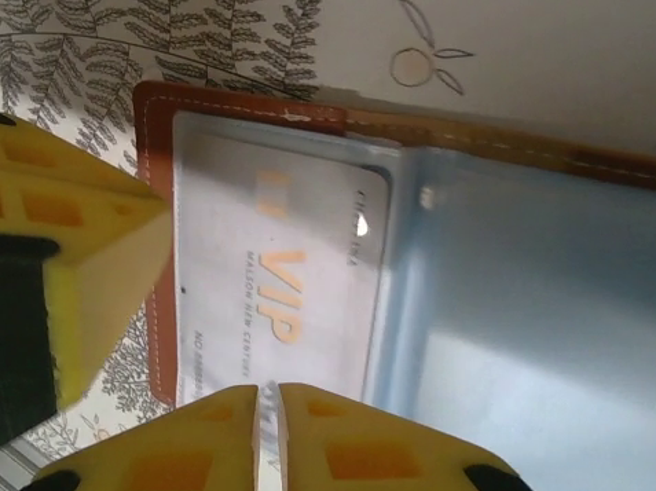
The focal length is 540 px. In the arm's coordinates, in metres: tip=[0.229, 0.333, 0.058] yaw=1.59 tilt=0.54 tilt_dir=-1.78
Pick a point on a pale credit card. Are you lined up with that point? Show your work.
Pale credit card: pixel (278, 227)
Going straight down, the gripper lands at: (347, 313)
Gap right in the picture ~ -0.019 m
Gap up in the picture ~ 0.016 m
Picture right, in the arm's axes = (cos(yaw), sin(yaw)) = (cos(1.59), sin(1.59)) = (-0.019, 1.000)
Picture up, in the arm's axes = (-sin(yaw), cos(yaw)) = (-1.000, -0.019)
Move = gap right * picture right + gap up * picture up = -0.019 * (-0.019, 1.000) + 0.016 * (-1.000, -0.019) = (-0.016, -0.019) m
New position = tip + move = (0.229, 0.333) + (-0.016, -0.019) = (0.213, 0.314) m
Length of the move = sqrt((-0.016)**2 + (-0.019)**2) = 0.025 m
Lined up (within 0.02 m)? 0.025 >= 0.02, so no
